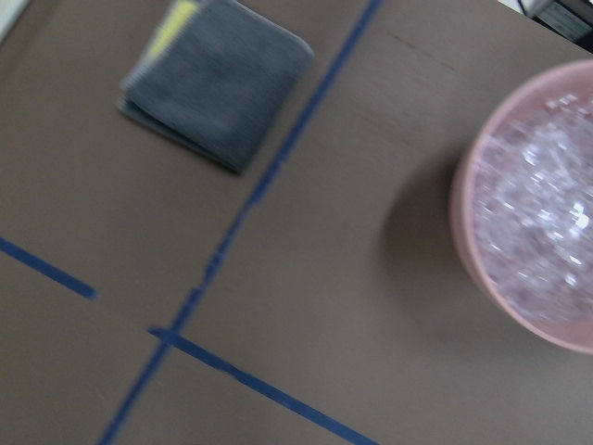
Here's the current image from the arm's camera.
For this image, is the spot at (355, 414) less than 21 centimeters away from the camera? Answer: No.
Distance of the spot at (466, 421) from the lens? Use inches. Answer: 14.0 inches or so.
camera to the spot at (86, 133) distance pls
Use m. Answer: About 0.367 meters from the camera.
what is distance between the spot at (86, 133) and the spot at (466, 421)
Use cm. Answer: About 40.2 centimeters.
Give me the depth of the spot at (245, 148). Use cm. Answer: That's 36.2 centimeters.
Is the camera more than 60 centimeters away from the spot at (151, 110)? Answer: No.
